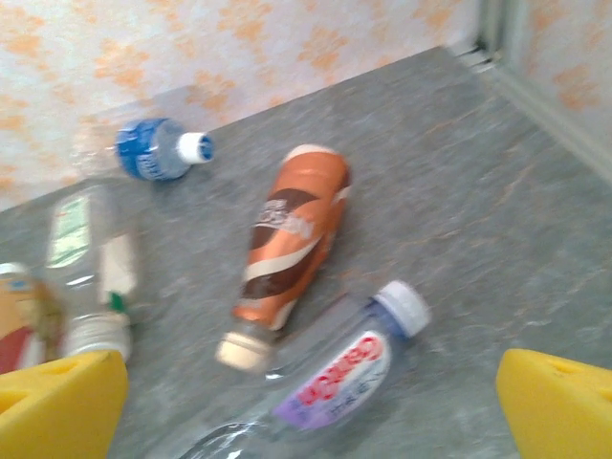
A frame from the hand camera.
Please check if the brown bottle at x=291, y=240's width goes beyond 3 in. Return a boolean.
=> False
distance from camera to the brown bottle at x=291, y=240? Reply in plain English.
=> Close to 9.7 in.
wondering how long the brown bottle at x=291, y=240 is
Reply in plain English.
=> close to 6.4 in
